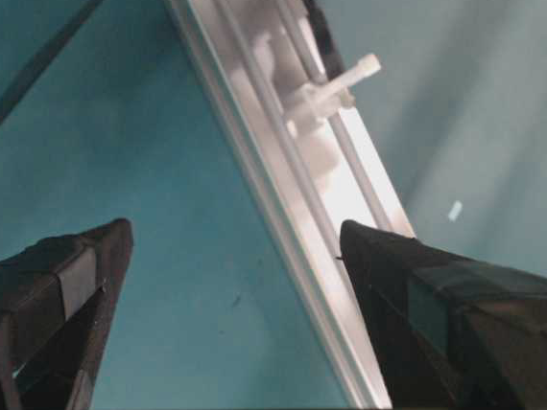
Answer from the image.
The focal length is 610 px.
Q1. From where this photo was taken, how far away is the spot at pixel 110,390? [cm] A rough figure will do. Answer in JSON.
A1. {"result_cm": 26}

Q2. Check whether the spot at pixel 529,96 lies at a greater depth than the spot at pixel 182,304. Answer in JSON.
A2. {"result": true}

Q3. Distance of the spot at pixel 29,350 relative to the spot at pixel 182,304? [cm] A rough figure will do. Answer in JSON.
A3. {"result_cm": 19}

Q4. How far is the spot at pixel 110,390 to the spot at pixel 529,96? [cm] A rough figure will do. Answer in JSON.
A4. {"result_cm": 31}

